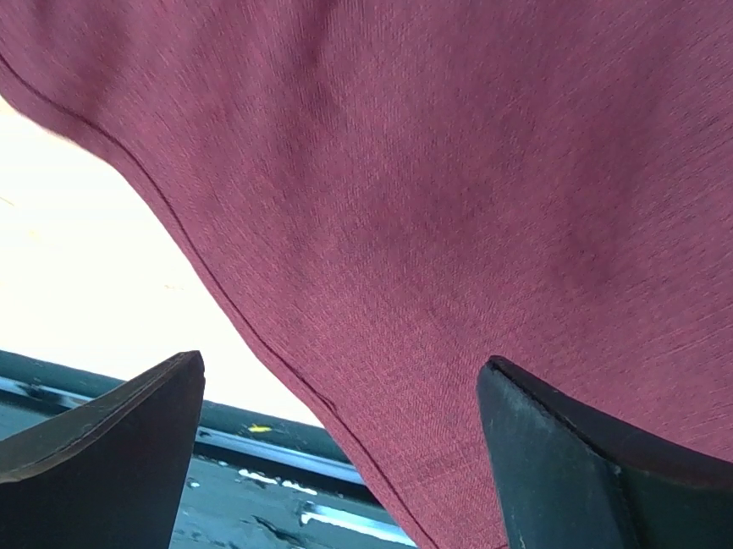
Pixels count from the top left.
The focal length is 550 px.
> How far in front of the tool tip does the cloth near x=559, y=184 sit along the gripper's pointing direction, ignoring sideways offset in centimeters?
4.5 cm.
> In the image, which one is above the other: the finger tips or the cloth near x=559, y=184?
The cloth near x=559, y=184.
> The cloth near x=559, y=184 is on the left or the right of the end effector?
Right.
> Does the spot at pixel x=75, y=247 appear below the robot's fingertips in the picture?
No.
